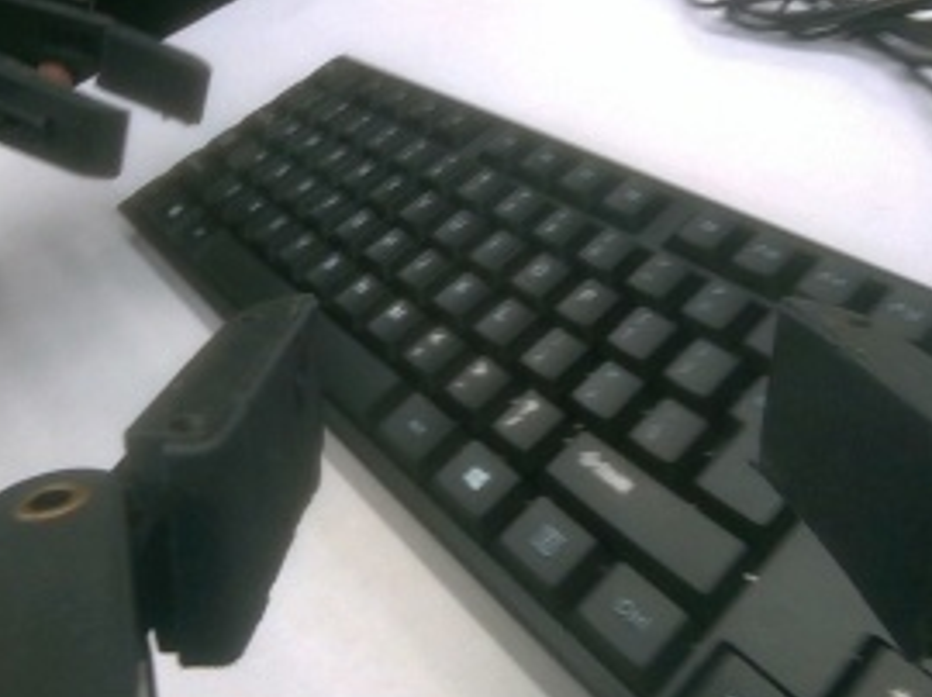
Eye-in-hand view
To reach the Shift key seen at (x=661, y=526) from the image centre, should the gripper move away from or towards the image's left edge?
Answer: away from
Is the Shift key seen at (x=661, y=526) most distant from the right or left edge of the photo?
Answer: left
